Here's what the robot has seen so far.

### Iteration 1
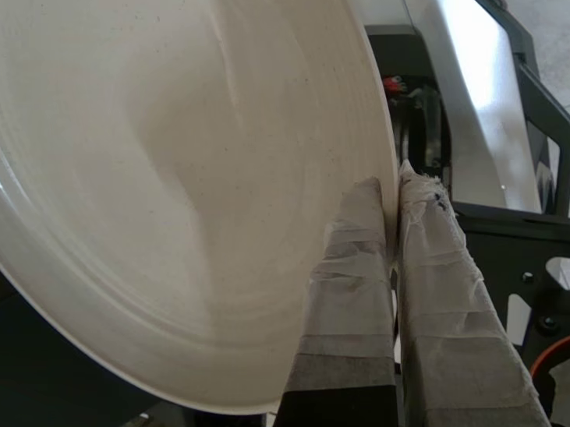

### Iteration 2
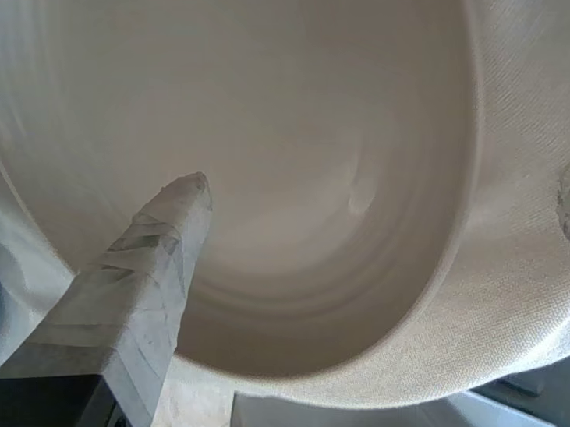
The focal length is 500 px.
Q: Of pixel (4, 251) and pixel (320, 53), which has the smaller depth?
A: pixel (320, 53)
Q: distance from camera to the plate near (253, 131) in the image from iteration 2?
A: 0.180 metres
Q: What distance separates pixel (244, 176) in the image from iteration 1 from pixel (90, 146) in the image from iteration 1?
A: 0.070 metres
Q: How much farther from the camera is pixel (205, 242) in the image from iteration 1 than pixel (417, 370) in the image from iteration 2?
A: 0.045 metres
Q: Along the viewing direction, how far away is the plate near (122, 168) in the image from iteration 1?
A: 0.224 metres
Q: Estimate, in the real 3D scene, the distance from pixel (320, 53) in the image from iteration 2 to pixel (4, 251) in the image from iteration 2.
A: 0.204 metres
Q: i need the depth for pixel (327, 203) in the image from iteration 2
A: 0.178 metres
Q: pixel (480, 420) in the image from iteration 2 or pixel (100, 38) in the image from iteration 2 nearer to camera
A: pixel (100, 38) in the image from iteration 2
